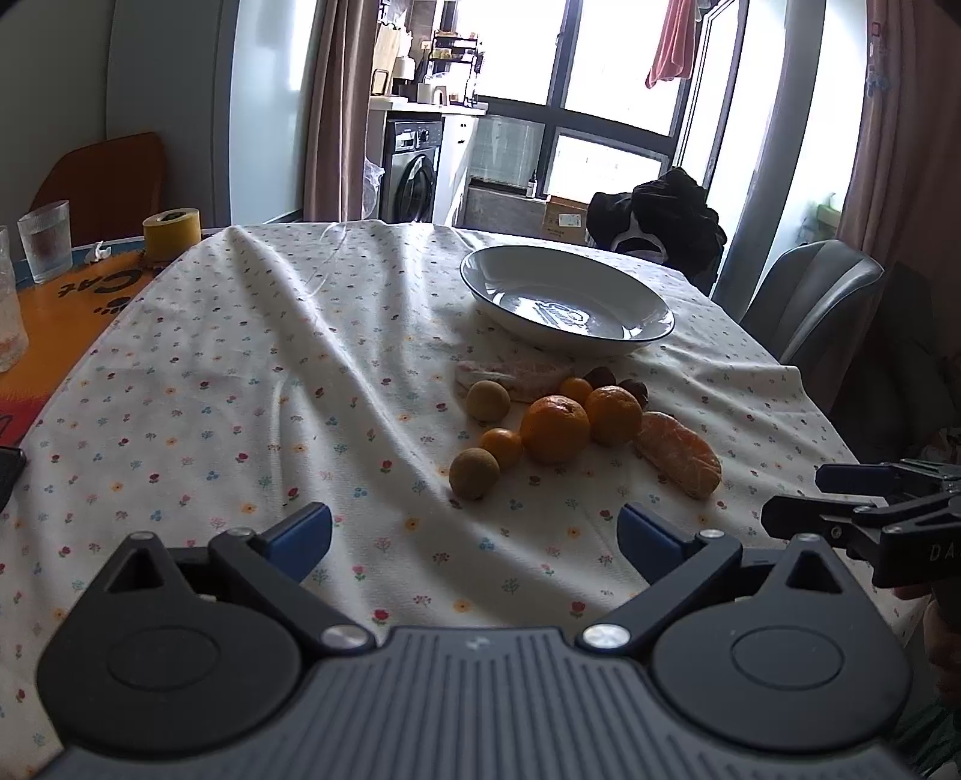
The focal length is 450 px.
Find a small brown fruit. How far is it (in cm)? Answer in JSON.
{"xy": [475, 470], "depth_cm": 22.7}
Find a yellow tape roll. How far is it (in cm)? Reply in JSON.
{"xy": [172, 231], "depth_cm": 42.2}
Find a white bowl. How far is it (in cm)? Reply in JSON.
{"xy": [565, 302], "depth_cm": 44.7}
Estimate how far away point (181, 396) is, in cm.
25.5
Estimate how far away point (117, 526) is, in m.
0.17
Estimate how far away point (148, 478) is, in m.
0.20
